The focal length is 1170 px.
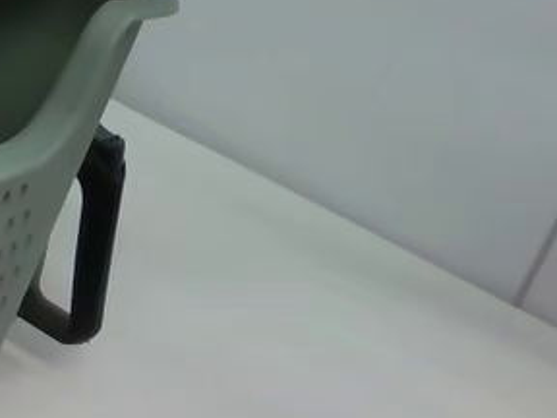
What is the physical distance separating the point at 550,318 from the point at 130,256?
377 mm

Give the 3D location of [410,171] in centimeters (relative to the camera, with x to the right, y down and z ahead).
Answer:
(10.2, -3.0, 92.6)

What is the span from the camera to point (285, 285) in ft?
2.422

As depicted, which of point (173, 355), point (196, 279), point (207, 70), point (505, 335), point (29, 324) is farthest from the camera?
point (207, 70)

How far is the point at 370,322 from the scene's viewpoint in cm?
74.5

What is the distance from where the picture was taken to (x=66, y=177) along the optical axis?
0.332 m

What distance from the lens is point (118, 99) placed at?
0.994 meters

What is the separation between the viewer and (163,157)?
87.8 centimetres

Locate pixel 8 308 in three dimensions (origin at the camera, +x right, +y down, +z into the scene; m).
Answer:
(-0.079, 0.029, 0.343)

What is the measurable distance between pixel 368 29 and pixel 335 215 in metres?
0.147

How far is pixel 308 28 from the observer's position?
0.930 m

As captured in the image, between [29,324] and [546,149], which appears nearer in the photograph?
[29,324]

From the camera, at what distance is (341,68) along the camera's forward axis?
0.928 meters

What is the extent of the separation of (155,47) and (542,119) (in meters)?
0.314

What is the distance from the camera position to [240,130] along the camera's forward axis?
0.962 metres

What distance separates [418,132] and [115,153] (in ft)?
1.558

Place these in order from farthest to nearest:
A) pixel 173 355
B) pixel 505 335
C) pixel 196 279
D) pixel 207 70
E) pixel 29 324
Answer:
pixel 207 70 > pixel 505 335 > pixel 196 279 > pixel 173 355 > pixel 29 324

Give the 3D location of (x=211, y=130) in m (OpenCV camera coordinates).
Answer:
(-0.055, -0.064, 0.970)

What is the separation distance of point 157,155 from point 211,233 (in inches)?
5.10

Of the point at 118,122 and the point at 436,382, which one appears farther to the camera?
the point at 118,122

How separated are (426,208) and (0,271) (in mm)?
640

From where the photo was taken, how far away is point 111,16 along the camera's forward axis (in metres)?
0.292

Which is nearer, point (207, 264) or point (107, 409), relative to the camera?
point (107, 409)
